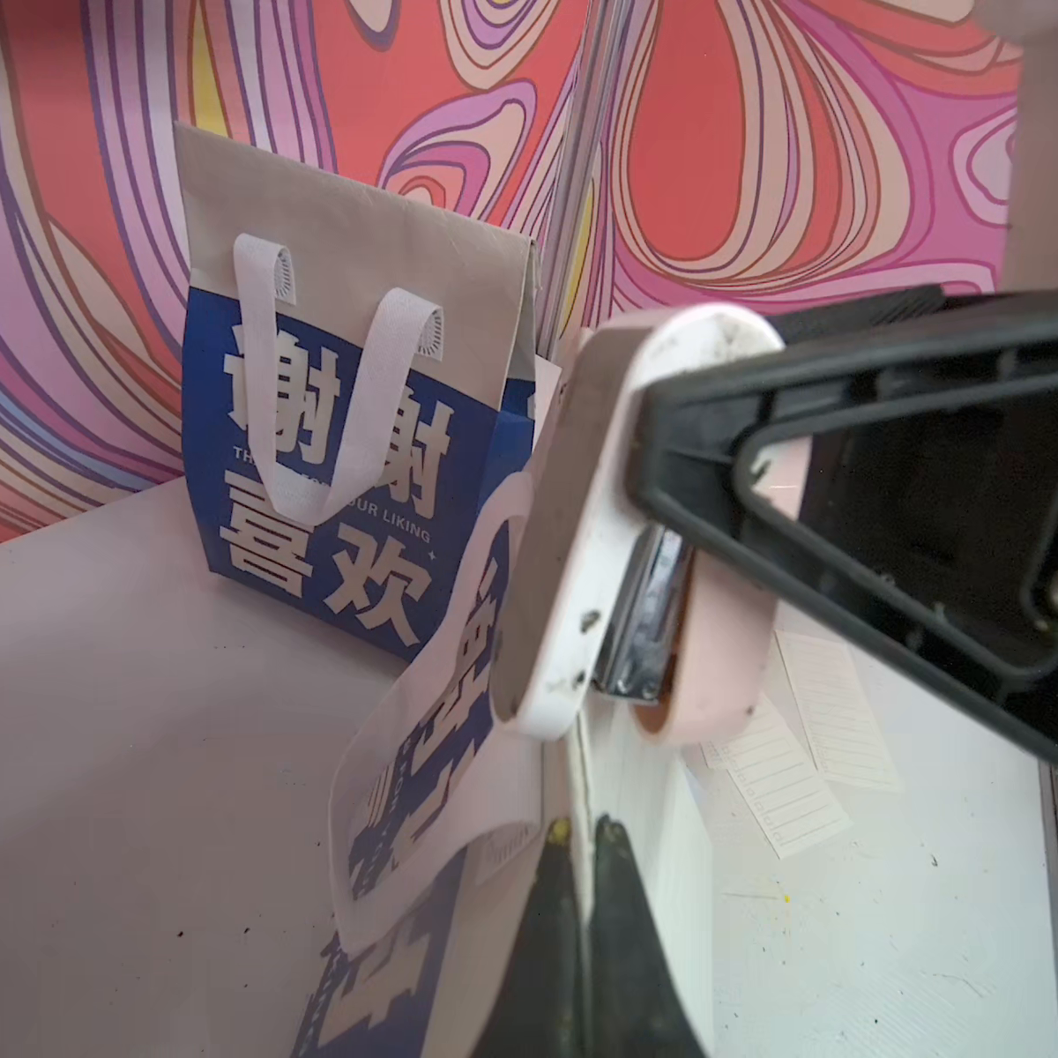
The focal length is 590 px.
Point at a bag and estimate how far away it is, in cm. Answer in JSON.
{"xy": [358, 310], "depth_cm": 30.7}
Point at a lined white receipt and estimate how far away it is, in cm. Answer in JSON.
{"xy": [787, 795], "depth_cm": 41.0}
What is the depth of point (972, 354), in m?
0.079
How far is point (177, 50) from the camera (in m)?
0.395
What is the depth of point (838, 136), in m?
0.629
